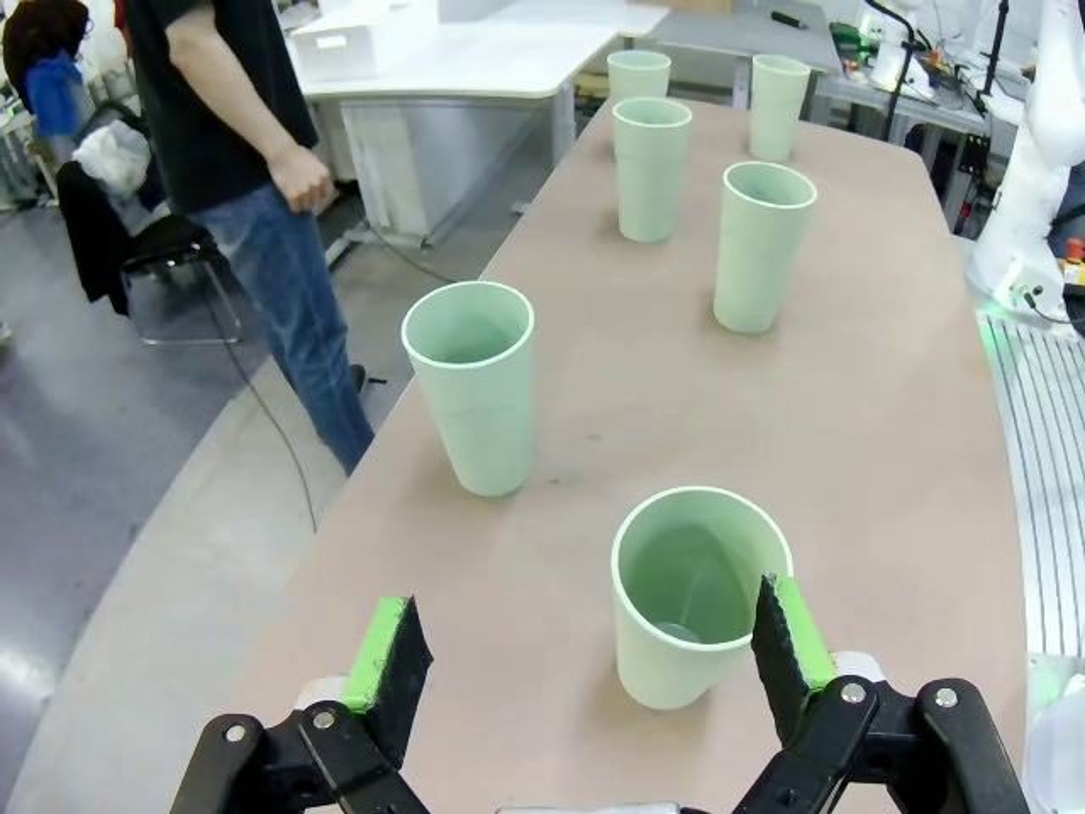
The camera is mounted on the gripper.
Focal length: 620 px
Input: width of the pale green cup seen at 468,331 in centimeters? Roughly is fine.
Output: 8 centimeters
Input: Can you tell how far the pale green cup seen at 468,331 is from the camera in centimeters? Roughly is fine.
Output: 44 centimeters
